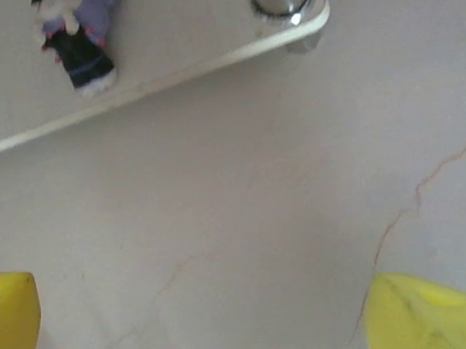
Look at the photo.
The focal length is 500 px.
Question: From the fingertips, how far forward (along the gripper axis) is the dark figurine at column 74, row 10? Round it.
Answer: approx. 17cm

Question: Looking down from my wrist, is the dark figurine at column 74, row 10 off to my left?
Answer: yes

